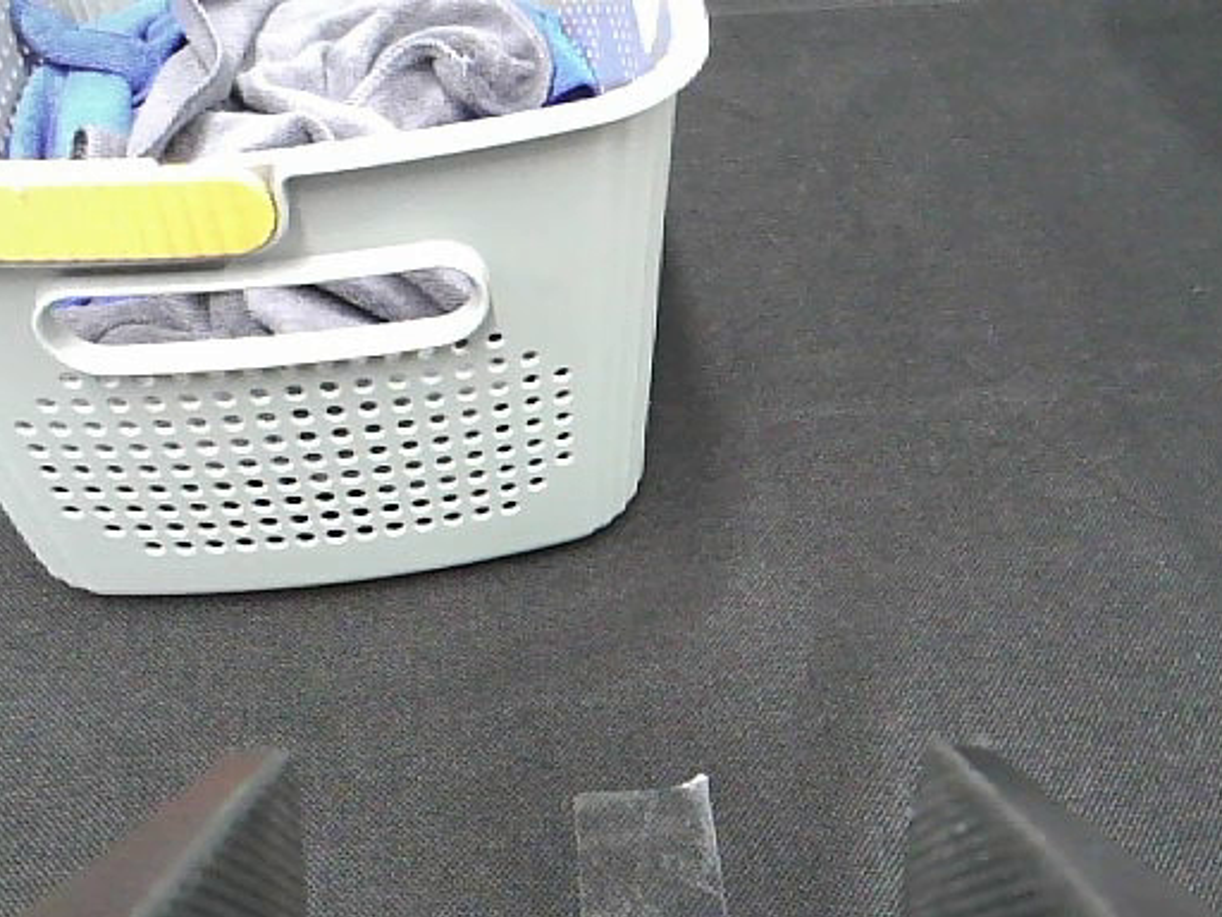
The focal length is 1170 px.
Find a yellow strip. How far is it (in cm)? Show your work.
Pixel: (173, 216)
Endpoints: (58, 184), (60, 260)
Size in the image = √((60 − 58)² + (260 − 184)²) = 76 px
Actual size ≈ 2.0 cm
Distance = focal length × actual size ÷ size in the image = 1170 × 2.0 ÷ 76 = 30.8 cm
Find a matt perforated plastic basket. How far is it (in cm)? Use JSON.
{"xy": [476, 431], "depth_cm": 38.0}
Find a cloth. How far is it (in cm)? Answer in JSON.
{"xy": [94, 72], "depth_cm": 50.1}
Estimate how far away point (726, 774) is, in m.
0.388
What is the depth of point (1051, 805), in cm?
10.4
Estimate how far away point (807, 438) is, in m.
0.483
